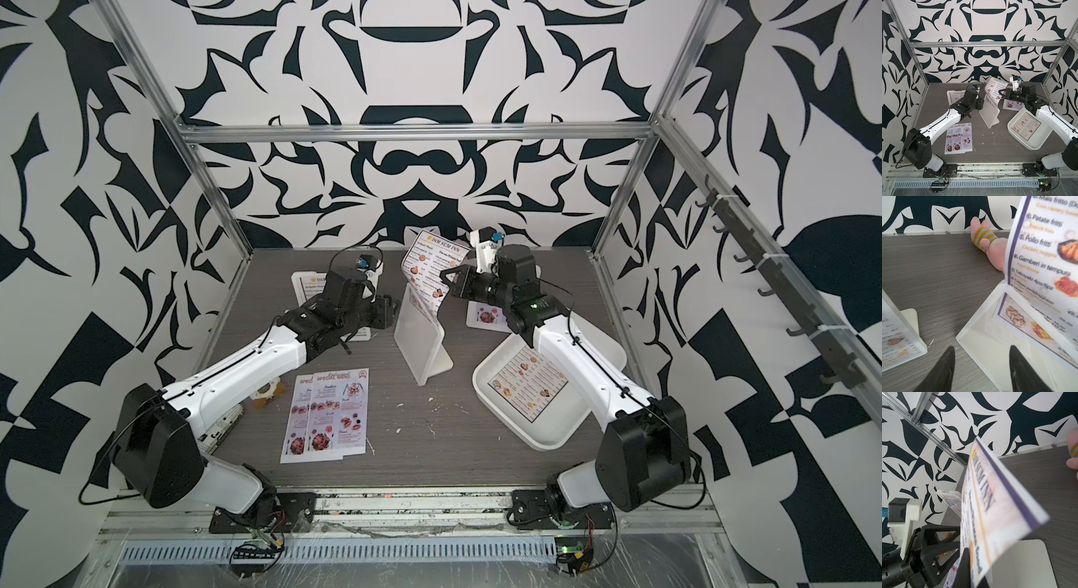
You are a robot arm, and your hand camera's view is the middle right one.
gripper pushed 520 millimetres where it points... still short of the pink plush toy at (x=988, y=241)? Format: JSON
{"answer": false}
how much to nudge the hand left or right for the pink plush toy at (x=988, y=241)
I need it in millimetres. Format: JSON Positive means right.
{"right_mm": 26}
